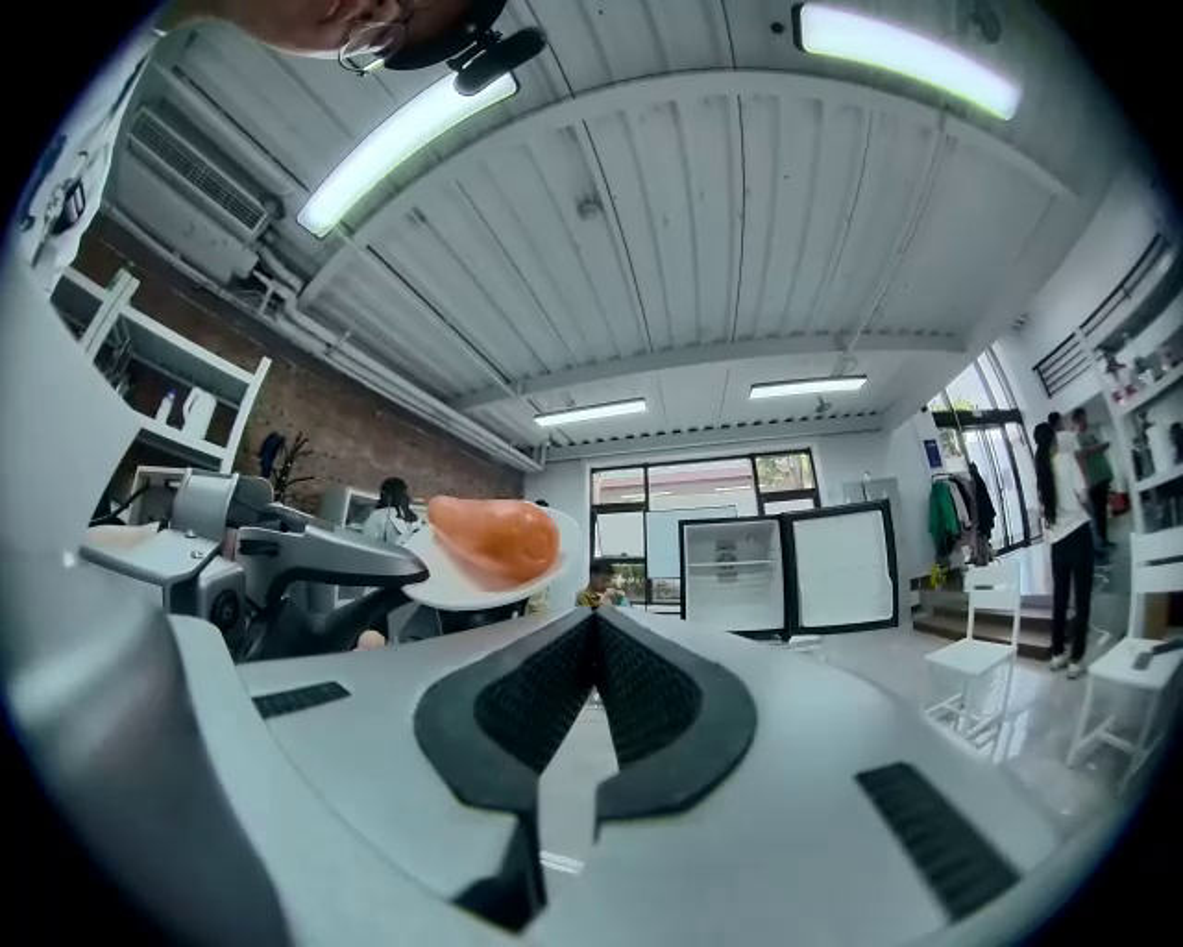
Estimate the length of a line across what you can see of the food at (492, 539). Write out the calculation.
Actual size: about 4.3 cm
Opposite edges: (491, 574), (495, 500)
Apparent size = sqrt((495 - 491)^2 + (574 - 500)^2) = 74 px
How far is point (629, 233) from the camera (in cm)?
139.4
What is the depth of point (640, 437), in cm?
423.8
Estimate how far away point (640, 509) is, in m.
4.234
